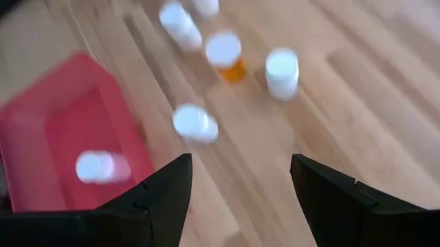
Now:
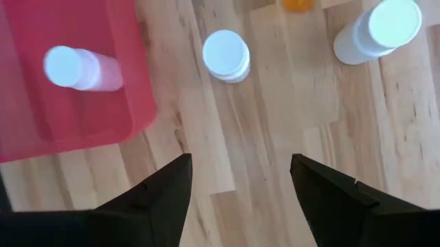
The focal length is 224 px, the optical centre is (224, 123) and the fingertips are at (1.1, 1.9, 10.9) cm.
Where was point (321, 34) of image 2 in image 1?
[258, 89]
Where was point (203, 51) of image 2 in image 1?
[175, 124]
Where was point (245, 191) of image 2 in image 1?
[249, 228]
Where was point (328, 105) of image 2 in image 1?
[283, 131]
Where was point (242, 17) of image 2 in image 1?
[203, 98]
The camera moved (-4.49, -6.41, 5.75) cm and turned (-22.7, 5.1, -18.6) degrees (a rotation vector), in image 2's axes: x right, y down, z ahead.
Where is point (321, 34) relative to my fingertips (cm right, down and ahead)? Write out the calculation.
Same point in image 1: (258, 89)
Lens distortion: small
With the camera's turn undone = (258, 89) rotated by (22.7, -5.1, 18.6) degrees = (267, 2)
Shift in x = 267 - 321 = -54 px
Pixels from centre = 267 - 224 = 43 px
Depth = (focal length · move right - pixels from centre · move ahead) / shift = (224 · (-4.49) - 43 · 5.75) / (-54) = (-1005.76 - 247.25) / (-54) = -1253.01 / (-54) = 23.2 cm
Right of the camera ≈ 10.2 cm
Down from the camera ≈ -9.4 cm
Offset = (right, down, depth) - fingertips = (10.2, -9.4, 23.2) - (1.1, 1.9, 10.9) = (9.1, -11.3, 12.3) cm
Between the fingers? no
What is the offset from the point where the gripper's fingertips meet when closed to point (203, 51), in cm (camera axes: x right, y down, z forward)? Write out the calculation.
Same point in image 1: (175, 124)
Lens distortion: small
With the camera's turn undone = (175, 124) rotated by (22.7, -5.1, 18.6) degrees = (166, 9)
Shift in y = 9 - 51 = -42 px
Pixels from centre = 9 - 123 = -114 px
Depth = (focal length · move down - pixels from centre · move ahead) / shift = (224 · (-6.41) - (-114) · 5.75) / (-42) = (-1435.84 - (-655.5)) / (-42) = -780.34 / (-42) = 18.6 cm
Right of the camera = (x - centre x) · depth / focal length = (203 - 224) · 18.6 / 224 = -1.7 cm
Down from the camera = (y - centre y) · depth / focal length = (51 - 123) · 18.6 / 224 = -6.0 cm
Offset = (right, down, depth) - fingertips = (-1.7, -6.0, 18.6) - (1.1, 1.9, 10.9) = (-2.8, -7.9, 7.7) cm
Between the fingers? no
